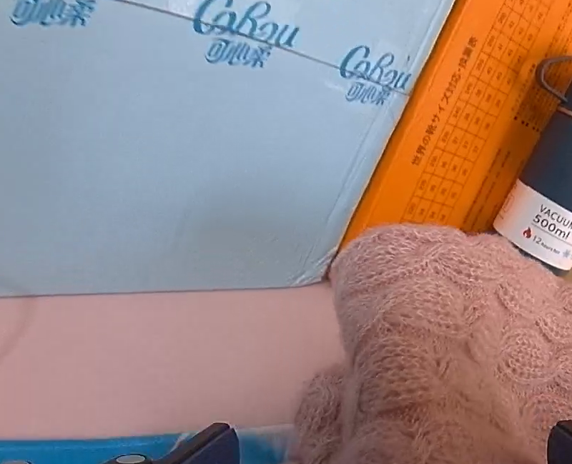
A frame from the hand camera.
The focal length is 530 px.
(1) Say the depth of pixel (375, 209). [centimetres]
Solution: 33.7 centimetres.
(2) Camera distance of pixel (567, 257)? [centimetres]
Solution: 32.2 centimetres.
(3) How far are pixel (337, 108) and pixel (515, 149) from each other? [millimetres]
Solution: 156 millimetres.
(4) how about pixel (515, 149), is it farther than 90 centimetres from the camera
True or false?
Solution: False.
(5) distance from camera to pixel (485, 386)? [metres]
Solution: 0.132 metres.
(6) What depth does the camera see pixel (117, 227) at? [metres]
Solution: 0.238 metres.
